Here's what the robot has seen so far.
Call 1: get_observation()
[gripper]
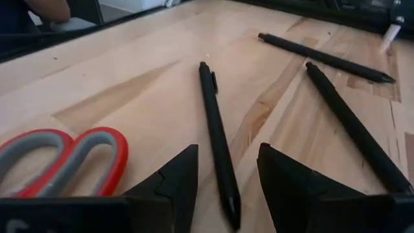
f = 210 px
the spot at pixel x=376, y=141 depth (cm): 14.2
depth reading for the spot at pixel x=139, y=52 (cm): 21.9
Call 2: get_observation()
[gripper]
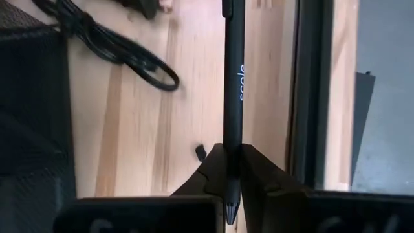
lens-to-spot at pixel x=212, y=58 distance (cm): 16.1
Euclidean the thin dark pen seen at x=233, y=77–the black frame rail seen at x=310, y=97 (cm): 6.7
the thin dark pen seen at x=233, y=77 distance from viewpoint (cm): 9.4
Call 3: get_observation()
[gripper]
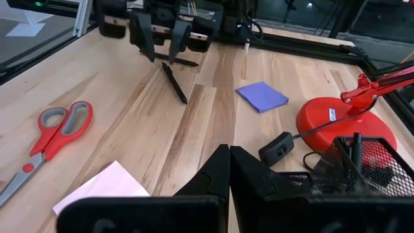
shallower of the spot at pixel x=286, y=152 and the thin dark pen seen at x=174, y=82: spot at pixel x=286, y=152
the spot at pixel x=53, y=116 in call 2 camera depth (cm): 16.2
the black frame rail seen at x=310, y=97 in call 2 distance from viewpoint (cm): 13.4
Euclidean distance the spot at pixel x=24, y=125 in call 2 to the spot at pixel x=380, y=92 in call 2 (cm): 26.4
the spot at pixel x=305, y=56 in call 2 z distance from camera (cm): 13.8
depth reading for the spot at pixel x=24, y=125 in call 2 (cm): 15.8
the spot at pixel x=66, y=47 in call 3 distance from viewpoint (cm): 47.6
